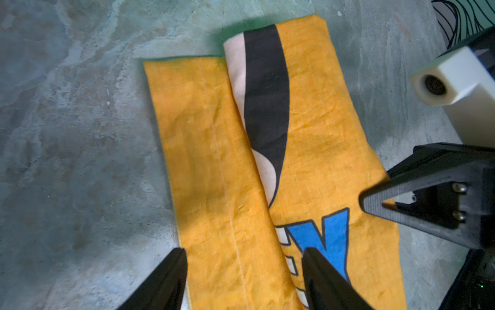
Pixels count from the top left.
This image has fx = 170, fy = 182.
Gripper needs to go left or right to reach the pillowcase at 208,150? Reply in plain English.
In the photo, the pillowcase is found to the left of the gripper.

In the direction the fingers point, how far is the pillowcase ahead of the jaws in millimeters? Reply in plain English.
Along where the gripper points, the separation between its tips and the pillowcase is 75 mm.

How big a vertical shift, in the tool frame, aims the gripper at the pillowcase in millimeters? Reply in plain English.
The TCP, moving up or down in the tool frame to center on the pillowcase, needs to go 23 mm up.

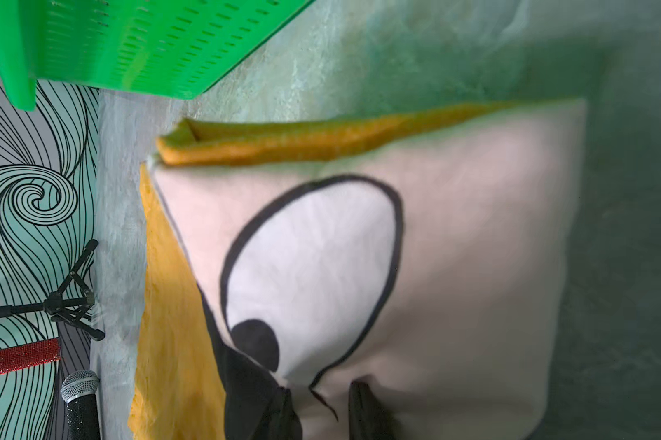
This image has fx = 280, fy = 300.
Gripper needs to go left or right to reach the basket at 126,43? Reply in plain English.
In the photo, the basket at 126,43 is found to the left of the gripper.

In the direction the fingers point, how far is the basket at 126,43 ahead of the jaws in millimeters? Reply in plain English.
Along where the gripper points, the separation between its tips and the basket at 126,43 is 97 mm.

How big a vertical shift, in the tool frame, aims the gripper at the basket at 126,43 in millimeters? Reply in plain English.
The TCP, moving up or down in the tool frame to center on the basket at 126,43, needs to go 109 mm up.

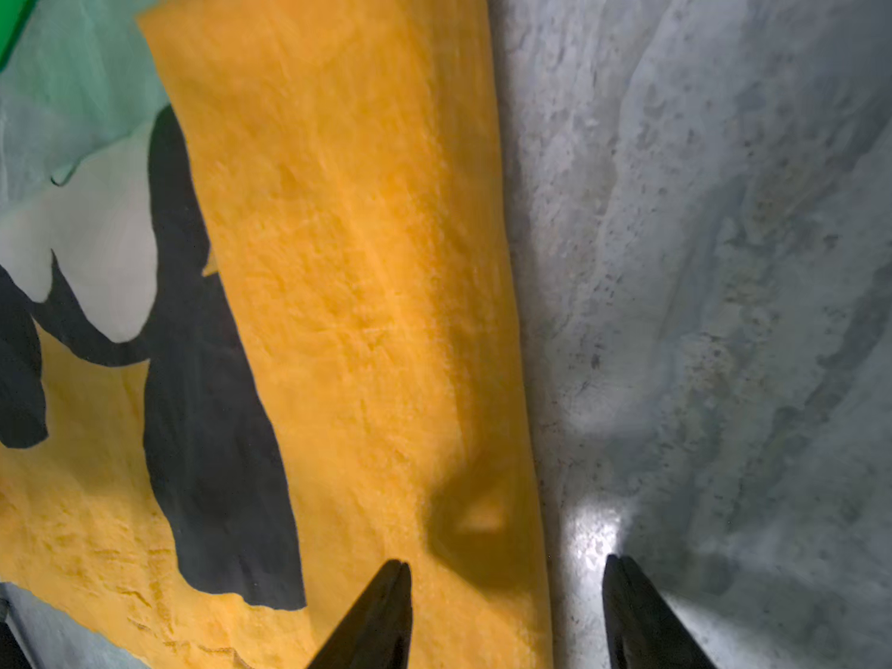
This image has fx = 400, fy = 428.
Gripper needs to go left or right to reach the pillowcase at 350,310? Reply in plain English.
In the photo, the pillowcase at 350,310 is found to the left of the gripper.

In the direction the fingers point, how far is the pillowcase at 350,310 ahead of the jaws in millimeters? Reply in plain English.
Along where the gripper points, the separation between its tips and the pillowcase at 350,310 is 33 mm.

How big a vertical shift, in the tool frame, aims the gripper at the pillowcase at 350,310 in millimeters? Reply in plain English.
The TCP, moving up or down in the tool frame to center on the pillowcase at 350,310, needs to go 51 mm up.

